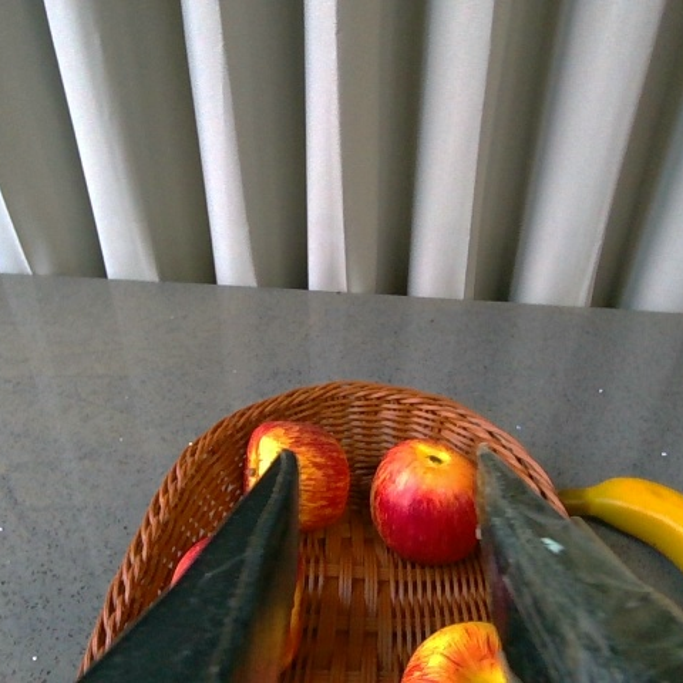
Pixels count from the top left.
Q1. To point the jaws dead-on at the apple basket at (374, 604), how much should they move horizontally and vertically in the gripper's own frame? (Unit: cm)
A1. Right by 1.7 cm, then down by 21.9 cm.

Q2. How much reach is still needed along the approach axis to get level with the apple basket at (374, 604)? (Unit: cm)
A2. Approximately 13.1 cm.

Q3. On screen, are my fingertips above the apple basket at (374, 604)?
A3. Yes.

